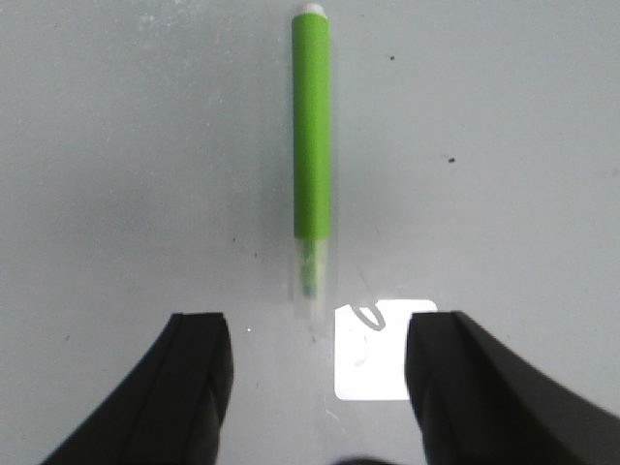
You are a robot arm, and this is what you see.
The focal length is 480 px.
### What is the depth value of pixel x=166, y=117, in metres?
0.22

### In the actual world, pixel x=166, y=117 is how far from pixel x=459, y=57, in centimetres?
14

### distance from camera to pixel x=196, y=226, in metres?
0.22

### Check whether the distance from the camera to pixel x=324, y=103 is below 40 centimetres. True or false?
True.

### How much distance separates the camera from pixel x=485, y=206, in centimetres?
22

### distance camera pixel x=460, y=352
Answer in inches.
4

